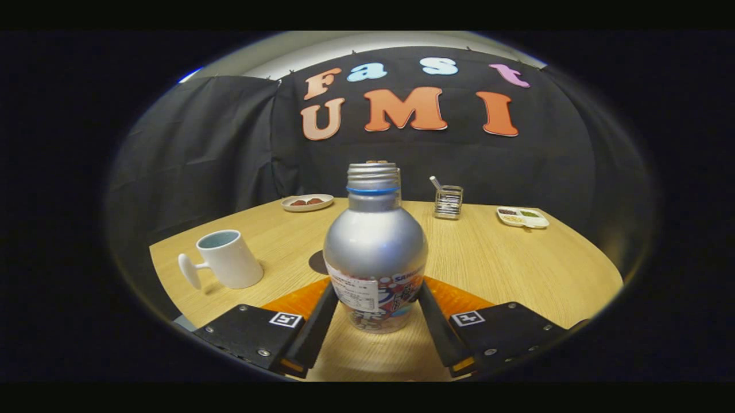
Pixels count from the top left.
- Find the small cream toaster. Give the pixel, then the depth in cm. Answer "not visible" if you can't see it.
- not visible
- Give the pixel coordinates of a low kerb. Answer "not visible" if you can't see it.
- not visible
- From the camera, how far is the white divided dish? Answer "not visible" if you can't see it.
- 44.1 cm
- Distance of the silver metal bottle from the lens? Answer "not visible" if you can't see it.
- 9.4 cm
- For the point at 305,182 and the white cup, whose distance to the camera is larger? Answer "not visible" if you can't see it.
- the point at 305,182
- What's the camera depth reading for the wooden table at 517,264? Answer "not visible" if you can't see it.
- 24.9 cm
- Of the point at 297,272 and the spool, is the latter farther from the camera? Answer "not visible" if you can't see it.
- not visible
